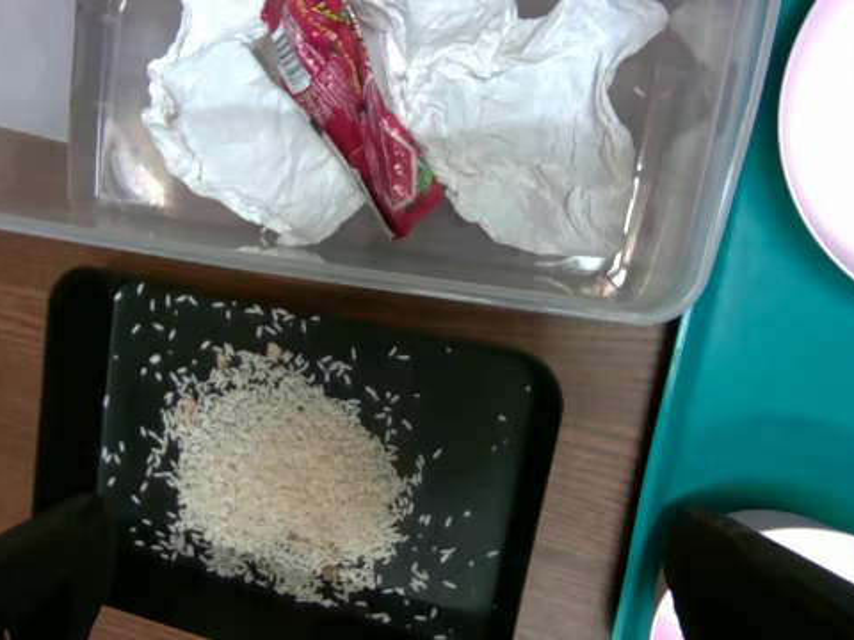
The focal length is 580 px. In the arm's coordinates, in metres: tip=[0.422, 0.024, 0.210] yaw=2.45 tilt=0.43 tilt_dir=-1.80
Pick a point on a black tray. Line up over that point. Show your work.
Black tray: pixel (475, 383)
Where the gripper would land: (471, 356)
Gap right in the picture ≈ 0.002 m
Gap up in the picture ≈ -0.014 m
Picture right, in the arm's axes = (cos(yaw), sin(yaw)) = (cos(2.45), sin(2.45)) = (-0.770, 0.638)
Picture up, in the arm's axes = (-sin(yaw), cos(yaw)) = (-0.638, -0.770)
Move = gap right × picture right + gap up × picture up = 0.002 × (-0.770, 0.638) + (-0.014) × (-0.638, -0.770) = (0.007, 0.012) m
New position = tip + move = (0.422, 0.024) + (0.007, 0.012) = (0.429, 0.036) m
Distance to move = √(0.007² + 0.012²) = 0.014 m
Already lined up (within 0.02 m)? 0.014 < 0.02, so yes
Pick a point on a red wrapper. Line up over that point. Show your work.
Red wrapper: pixel (314, 29)
Where the gripper would land: (471, 356)
Gap right in the picture ≈ -0.073 m
Gap up in the picture ≈ 0.155 m
Picture right, in the arm's axes = (cos(yaw), sin(yaw)) = (cos(2.45), sin(2.45)) = (-0.770, 0.638)
Picture up, in the arm's axes = (-sin(yaw), cos(yaw)) = (-0.638, -0.770)
Move = gap right × picture right + gap up × picture up = -0.073 × (-0.770, 0.638) + 0.155 × (-0.638, -0.770) = (-0.043, -0.166) m
New position = tip + move = (0.422, 0.024) + (-0.043, -0.166) = (0.379, -0.142) m
Distance to move = √((-0.043)² + (-0.166)²) = 0.171 m
Already lined up (within 0.02 m)? 0.171 ≥ 0.02, so no
